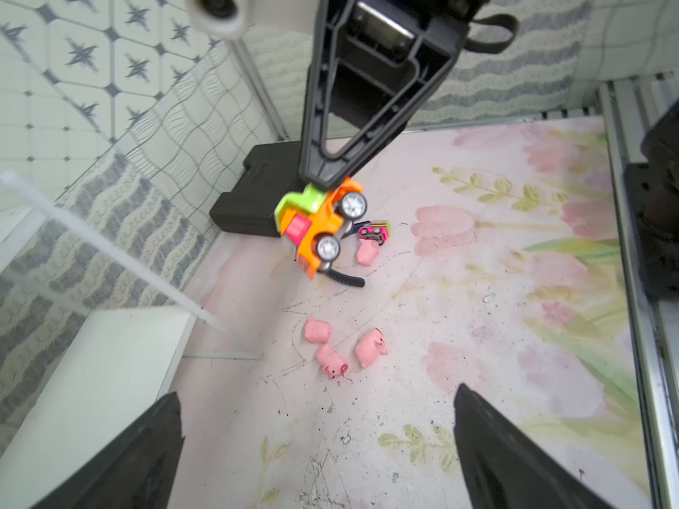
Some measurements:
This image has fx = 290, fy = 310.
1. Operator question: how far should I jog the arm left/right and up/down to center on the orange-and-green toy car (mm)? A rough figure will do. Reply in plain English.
In its own frame, the gripper should go toward the orange-and-green toy car by 2mm to the left and 44mm up.
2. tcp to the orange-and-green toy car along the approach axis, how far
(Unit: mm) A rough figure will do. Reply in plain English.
The approach depth from the fingertips to the orange-and-green toy car is about 55mm.
